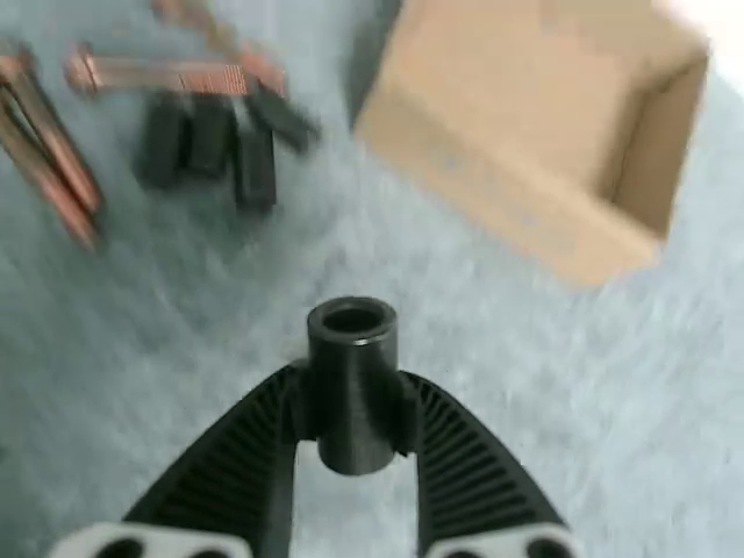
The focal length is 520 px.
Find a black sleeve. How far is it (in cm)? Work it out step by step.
Location: (351, 350)
Edge pixels: (349, 297), (367, 473)
Size in the image = sqrt((367 - 349)^2 + (473 - 297)^2) = 177 px
Real size: about 4.0 cm
Distance from the camera = focal length * real size / size in the image = 520 * 4.0 / 177 = 11.8 cm
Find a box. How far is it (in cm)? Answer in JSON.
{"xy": [510, 198], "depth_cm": 25.4}
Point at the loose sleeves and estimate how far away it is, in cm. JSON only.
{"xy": [209, 141], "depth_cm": 22.7}
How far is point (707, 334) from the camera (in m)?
0.313
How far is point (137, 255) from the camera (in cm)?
21.5
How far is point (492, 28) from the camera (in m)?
0.315
